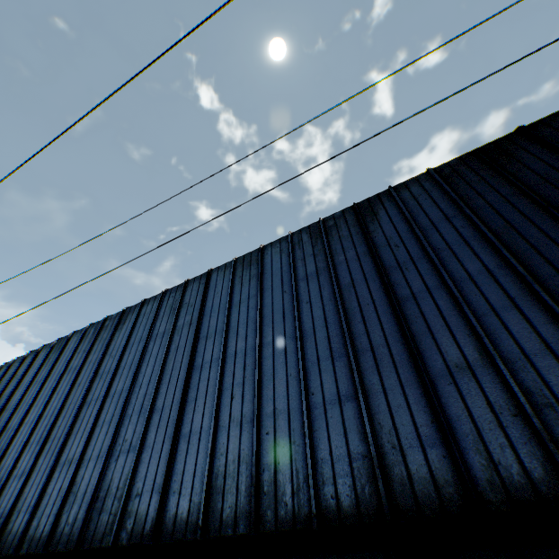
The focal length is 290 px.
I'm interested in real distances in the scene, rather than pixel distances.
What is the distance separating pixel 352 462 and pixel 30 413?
618 inches

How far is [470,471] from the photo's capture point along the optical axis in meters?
5.09

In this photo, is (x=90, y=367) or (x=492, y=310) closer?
(x=492, y=310)

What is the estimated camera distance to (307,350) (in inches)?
327

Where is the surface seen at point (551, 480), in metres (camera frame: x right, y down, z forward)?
(4.32, 3.20, 4.57)

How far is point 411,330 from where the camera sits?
23.6 feet

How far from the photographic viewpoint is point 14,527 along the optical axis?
9.67 metres

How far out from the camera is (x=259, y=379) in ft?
27.8

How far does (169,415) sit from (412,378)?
24.6ft

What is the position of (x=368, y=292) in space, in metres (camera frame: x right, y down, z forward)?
(2.63, 0.39, 8.53)

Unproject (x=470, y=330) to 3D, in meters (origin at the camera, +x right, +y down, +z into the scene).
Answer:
(4.33, 1.16, 6.51)

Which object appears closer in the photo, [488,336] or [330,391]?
[488,336]

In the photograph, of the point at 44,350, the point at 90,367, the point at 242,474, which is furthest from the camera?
the point at 44,350

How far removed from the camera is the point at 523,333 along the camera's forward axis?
5972 millimetres

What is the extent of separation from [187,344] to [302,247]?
5.88 m

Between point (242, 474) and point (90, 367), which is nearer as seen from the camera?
point (242, 474)

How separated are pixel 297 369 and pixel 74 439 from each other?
950cm

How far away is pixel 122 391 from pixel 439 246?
12.4m

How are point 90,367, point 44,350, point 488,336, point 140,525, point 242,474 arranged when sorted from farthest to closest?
point 44,350
point 90,367
point 140,525
point 242,474
point 488,336

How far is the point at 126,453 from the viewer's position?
365 inches

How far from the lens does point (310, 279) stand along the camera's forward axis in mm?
10083

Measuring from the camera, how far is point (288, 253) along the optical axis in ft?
38.0

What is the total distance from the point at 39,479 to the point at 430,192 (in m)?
17.3
